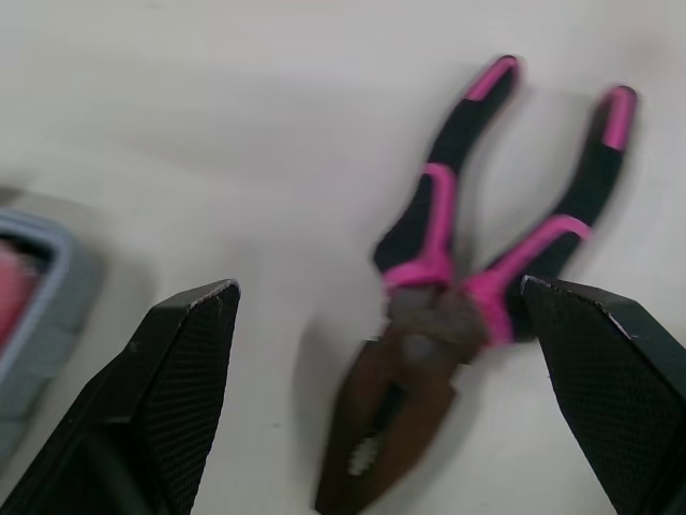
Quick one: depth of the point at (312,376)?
about 0.114 m

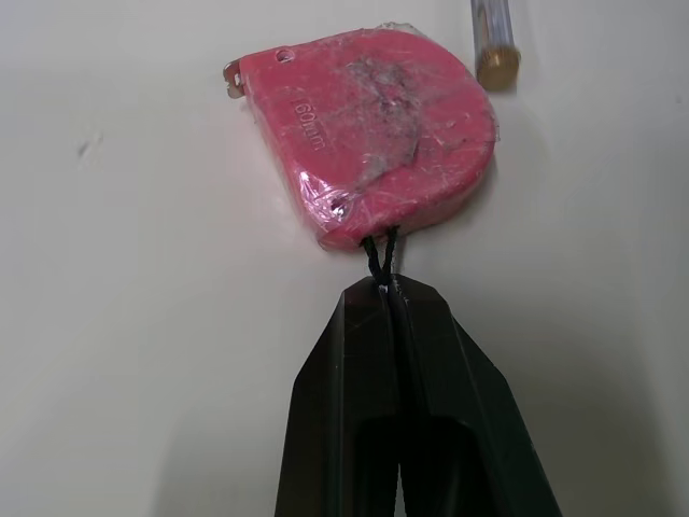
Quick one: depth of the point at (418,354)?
about 0.067 m

